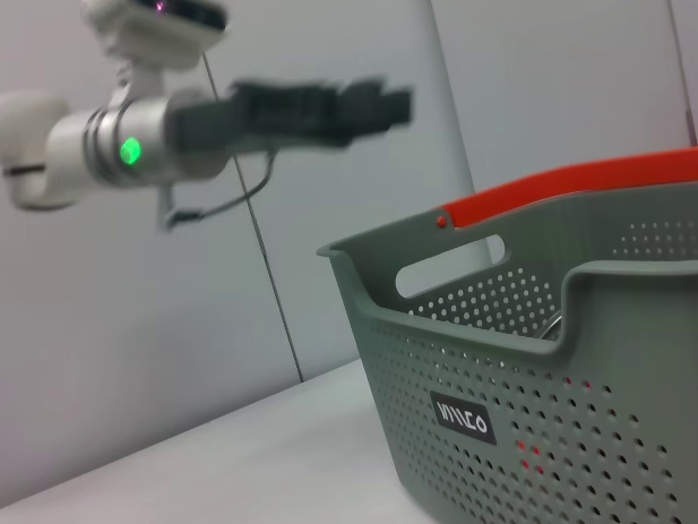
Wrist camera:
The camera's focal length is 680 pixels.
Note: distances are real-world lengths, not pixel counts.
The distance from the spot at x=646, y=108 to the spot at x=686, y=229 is 5.3 inches.
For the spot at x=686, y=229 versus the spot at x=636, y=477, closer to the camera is the spot at x=636, y=477.
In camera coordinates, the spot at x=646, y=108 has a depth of 23.2 inches.
